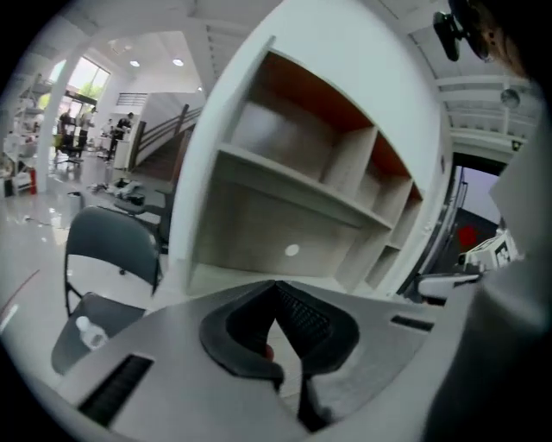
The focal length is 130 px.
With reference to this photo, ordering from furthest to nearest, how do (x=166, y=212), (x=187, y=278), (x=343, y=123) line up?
(x=166, y=212) → (x=343, y=123) → (x=187, y=278)

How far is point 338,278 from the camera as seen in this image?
1.843 feet

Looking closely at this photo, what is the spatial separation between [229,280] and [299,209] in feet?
1.020

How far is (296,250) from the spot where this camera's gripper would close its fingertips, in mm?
370

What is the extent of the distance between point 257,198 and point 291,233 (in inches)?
6.61

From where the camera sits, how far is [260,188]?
0.349 m

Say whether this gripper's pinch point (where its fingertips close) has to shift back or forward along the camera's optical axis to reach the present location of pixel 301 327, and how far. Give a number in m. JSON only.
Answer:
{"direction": "back", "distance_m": 0.041}

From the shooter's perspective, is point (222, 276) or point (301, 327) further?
point (222, 276)

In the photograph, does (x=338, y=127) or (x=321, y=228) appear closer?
(x=338, y=127)

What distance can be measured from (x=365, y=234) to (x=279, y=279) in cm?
41.6

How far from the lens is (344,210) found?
449mm

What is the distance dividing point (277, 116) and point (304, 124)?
0.081 metres

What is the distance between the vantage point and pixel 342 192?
12.32 inches

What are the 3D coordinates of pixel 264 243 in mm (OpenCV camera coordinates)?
(-34, 78, 418)

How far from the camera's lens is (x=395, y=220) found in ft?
1.296

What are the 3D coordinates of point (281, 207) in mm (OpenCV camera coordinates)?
(21, -35, 391)

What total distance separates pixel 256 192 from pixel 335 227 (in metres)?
0.335

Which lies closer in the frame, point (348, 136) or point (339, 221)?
point (348, 136)

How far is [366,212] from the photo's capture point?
1.067 ft

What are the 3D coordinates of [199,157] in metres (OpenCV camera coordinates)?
(-0.190, -0.156, 0.285)

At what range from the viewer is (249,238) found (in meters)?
0.398

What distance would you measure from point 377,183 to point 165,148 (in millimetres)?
4309

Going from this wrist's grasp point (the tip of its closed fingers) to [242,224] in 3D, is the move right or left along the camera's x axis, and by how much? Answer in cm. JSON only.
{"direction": "left", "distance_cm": 10.2}

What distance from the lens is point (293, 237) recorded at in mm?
444

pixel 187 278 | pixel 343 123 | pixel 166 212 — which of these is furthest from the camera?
pixel 166 212

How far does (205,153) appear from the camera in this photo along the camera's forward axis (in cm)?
28.5

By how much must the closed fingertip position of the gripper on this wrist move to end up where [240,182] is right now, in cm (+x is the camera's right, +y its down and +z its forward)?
(-9.9, -14.9, 21.8)
